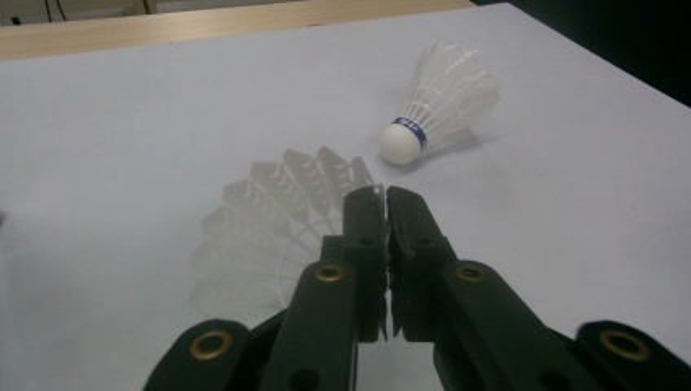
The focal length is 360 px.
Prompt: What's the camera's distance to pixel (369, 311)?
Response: approx. 7.6cm

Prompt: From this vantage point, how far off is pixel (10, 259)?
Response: approx. 15.4cm

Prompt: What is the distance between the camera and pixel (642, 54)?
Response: approx. 40.5cm

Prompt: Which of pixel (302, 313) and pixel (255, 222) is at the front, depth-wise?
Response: pixel (302, 313)

